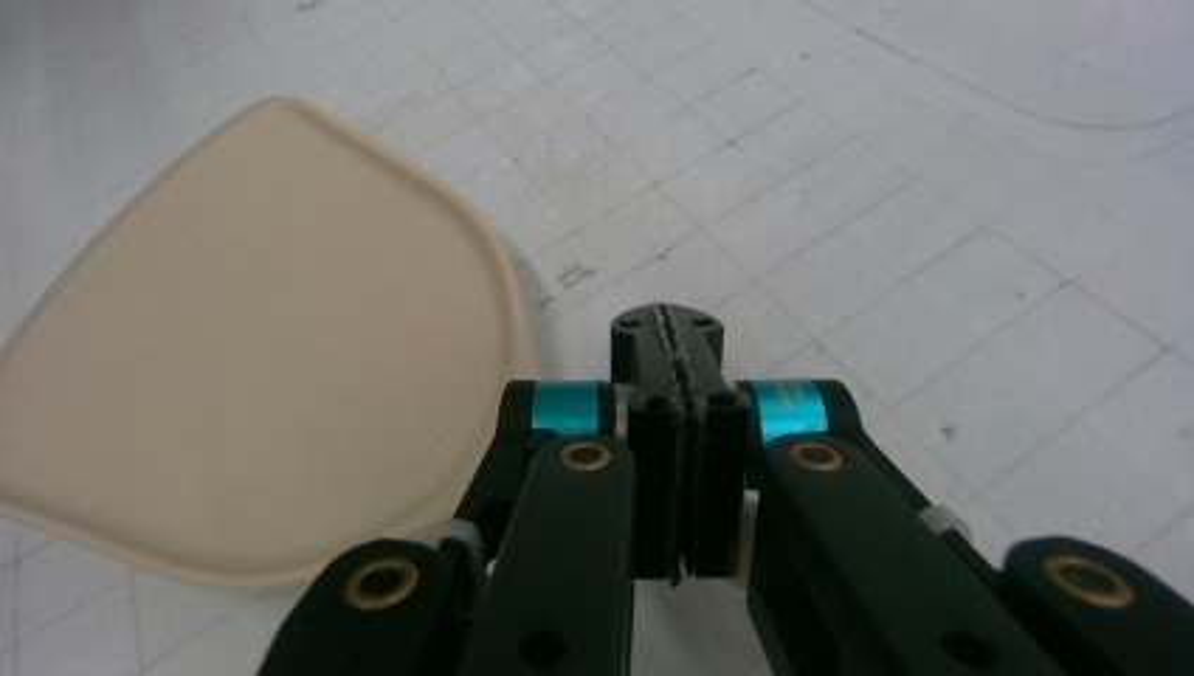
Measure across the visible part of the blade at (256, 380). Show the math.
Physical span ≈ 11.7 cm
Edges: (144, 567), (393, 155)
Apparent span = √((393 - 144)² + (567 - 155)²) = 481 px
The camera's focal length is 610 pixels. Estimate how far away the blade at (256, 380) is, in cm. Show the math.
Depth = focal length · physical span / apparent span = 610 · 11.7 / 481 = 14.8 cm
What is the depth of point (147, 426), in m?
0.14
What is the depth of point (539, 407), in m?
0.09
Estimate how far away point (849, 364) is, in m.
0.12
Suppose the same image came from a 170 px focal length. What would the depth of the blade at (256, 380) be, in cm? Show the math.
Depth = focal length · physical span / apparent span = 170 · 11.7 / 481 = 4.1 cm
